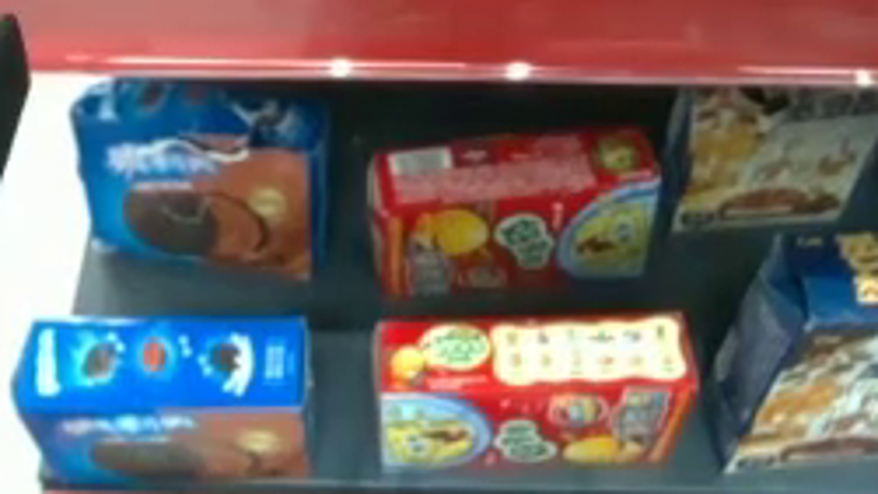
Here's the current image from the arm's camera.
Starting from the centre of the picture, which direction leads toward the tilted pale carton @ (x=785, y=155), left or right?
right
If you had to point to where the tilted pale carton @ (x=785, y=155) is, would you point left or right of centre?
right
